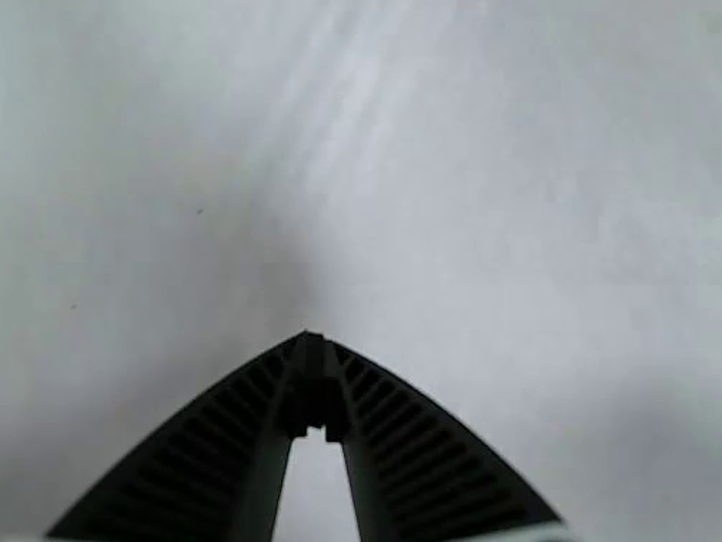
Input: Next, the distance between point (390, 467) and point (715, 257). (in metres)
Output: Roughly 0.100 m
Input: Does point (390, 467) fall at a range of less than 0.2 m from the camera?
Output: Yes
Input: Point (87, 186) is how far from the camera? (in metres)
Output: Roughly 0.155 m
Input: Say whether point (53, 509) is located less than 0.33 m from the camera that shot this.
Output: Yes
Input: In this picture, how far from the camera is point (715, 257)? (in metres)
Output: Roughly 0.151 m
